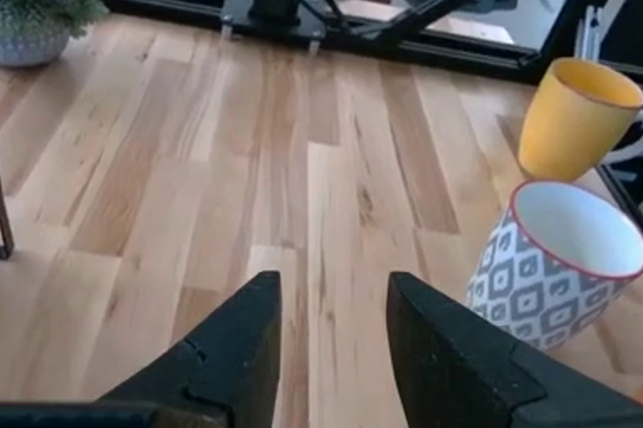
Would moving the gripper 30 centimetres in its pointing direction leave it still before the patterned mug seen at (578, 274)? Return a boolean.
False
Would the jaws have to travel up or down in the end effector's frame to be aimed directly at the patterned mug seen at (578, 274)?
Down.
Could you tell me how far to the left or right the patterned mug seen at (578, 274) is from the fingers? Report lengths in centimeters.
Right 14.7 centimetres.
